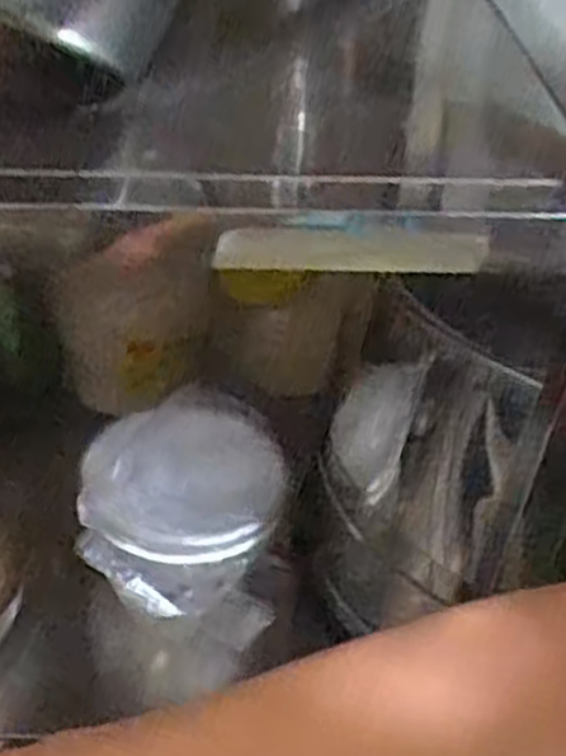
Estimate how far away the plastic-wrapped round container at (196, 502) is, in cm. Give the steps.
Edges: (182, 389), (182, 617)
Physical span ~ 17.1 cm
Apparent span = 617 - 389 = 228 px
Focal length ~ 960 px
Depth = focal length * physical span / apparent span = 960 * 17.1 / 228 = 72.0 cm
